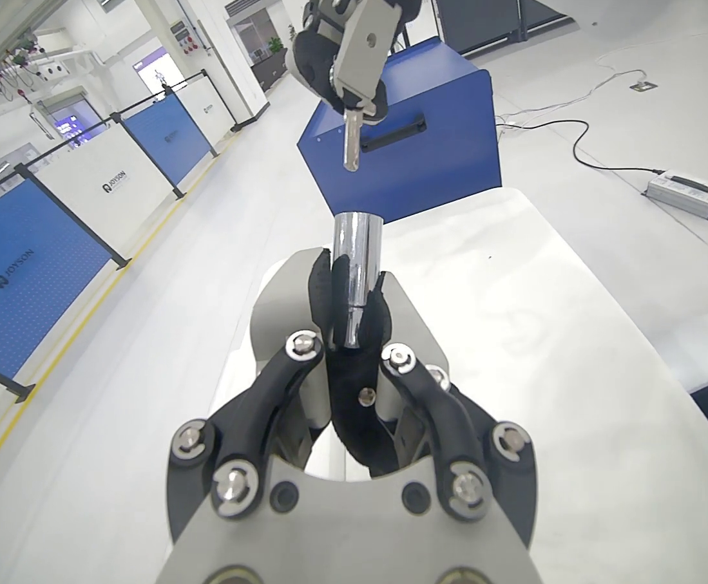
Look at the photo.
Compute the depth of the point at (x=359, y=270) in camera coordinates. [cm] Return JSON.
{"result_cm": 11.3}
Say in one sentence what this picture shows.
A robot gripper holds a shiny metal cylinder above a white surface, with a second gripper holding a thin metal piece nearby.
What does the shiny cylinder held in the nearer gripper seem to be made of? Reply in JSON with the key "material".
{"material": "metal"}
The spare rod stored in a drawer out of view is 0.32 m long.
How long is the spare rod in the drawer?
0.32 m
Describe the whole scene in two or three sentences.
In a bright indoor space with a pale floor, a gripper in the foreground holds a shiny cylinder over a white-covered surface, while another gripper at the top holds a thin rod-like piece. A blue box with a black handle stands behind them. Blue and white barrier panels run along a yellow floor line on the left, and cables lie on the floor at the right.
